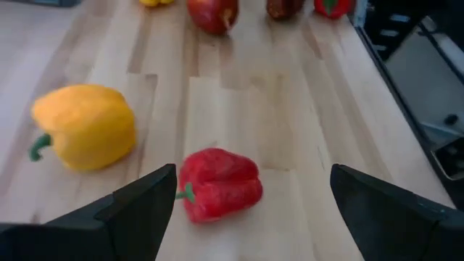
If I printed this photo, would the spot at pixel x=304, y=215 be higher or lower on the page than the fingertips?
lower
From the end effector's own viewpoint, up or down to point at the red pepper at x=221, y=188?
down
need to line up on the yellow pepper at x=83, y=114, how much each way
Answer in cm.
left: 13.9, up: 0.2
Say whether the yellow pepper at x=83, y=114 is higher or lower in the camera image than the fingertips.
higher
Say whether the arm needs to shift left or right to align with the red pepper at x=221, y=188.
left
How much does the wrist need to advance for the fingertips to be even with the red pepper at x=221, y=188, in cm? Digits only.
6.8
